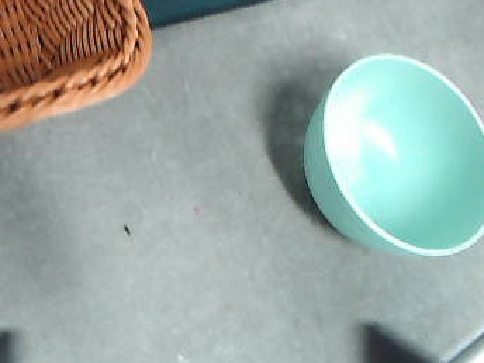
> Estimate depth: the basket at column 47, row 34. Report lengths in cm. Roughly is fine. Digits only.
34
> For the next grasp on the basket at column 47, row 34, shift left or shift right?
left
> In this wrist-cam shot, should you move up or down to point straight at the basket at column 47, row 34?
up
